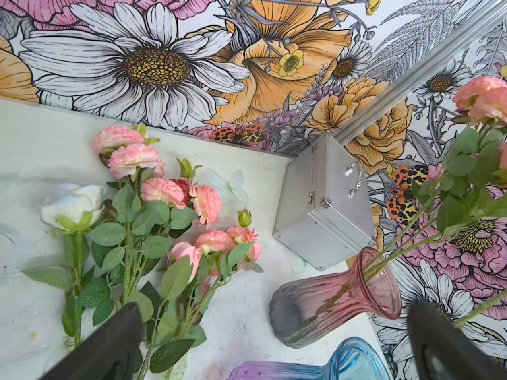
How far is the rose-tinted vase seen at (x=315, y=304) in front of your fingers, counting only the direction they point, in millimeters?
244 millimeters or so.
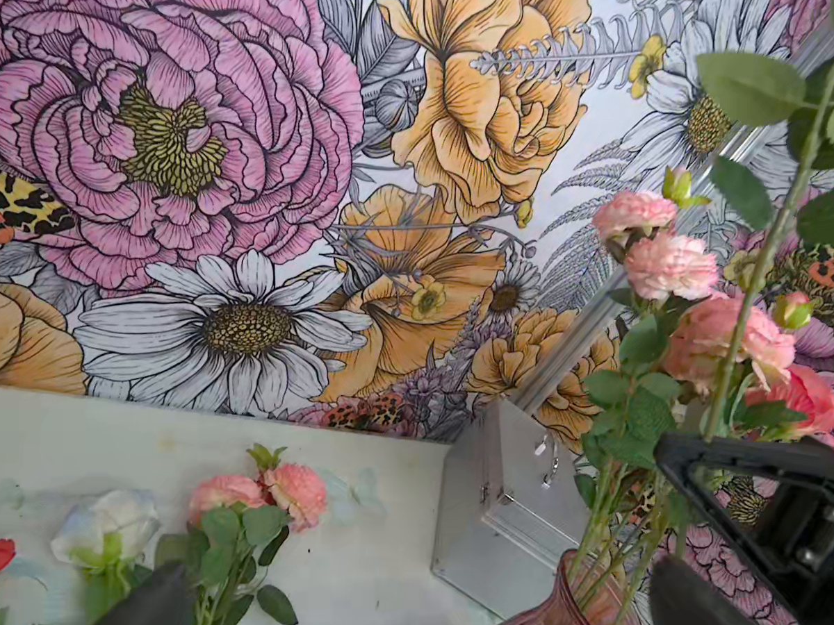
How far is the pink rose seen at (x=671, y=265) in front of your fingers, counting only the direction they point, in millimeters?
323 millimeters or so.
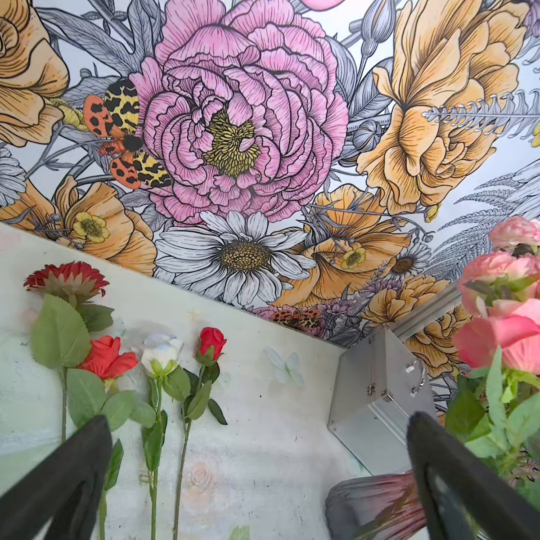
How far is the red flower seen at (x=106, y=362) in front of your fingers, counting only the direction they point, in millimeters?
241 millimeters or so.
